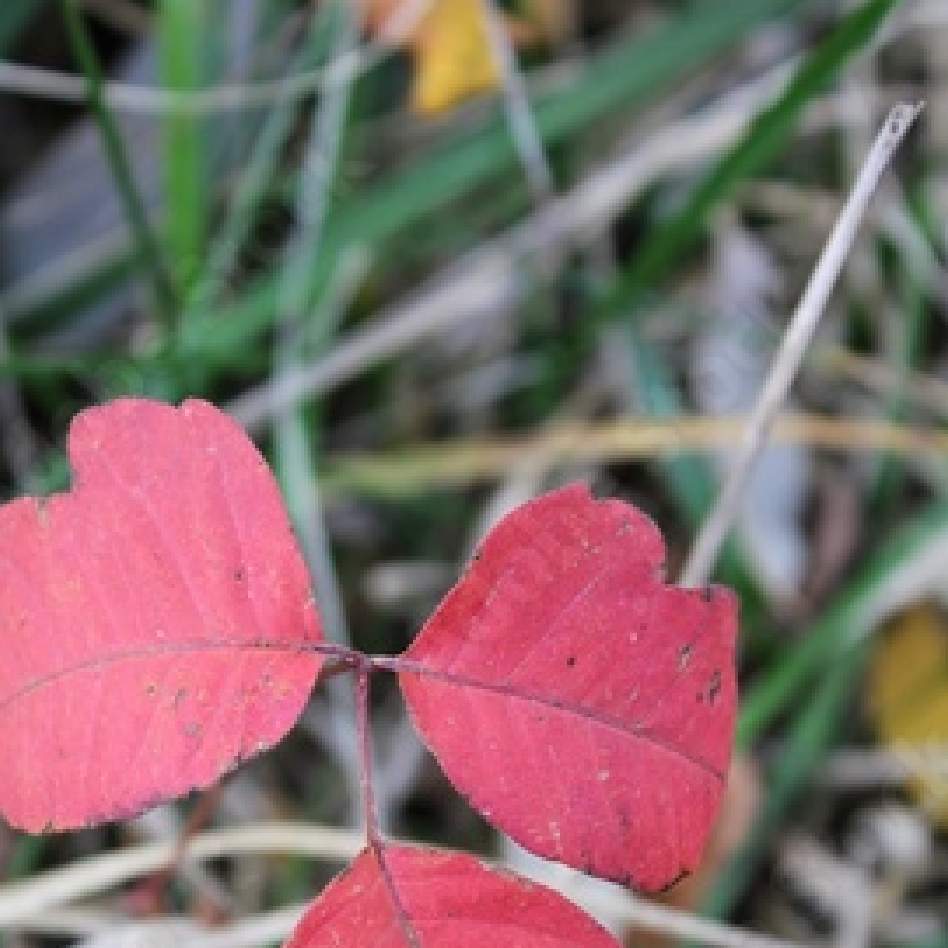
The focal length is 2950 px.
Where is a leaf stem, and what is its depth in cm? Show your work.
Position in the image: (365, 753)
Edges: (362, 659), (376, 844)
Apparent size = √((376 - 362)² + (844 - 659)²) = 186 px
True size ≈ 2.0 cm
Depth = focal length × true size / apparent size = 2950 × 2.0 / 186 = 31.7 cm
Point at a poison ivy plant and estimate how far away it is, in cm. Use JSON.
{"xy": [404, 946], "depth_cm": 31.0}
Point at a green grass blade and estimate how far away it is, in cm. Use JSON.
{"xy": [750, 152], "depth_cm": 42.3}
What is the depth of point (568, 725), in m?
0.311
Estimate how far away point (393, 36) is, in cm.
46.7
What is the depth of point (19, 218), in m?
0.489
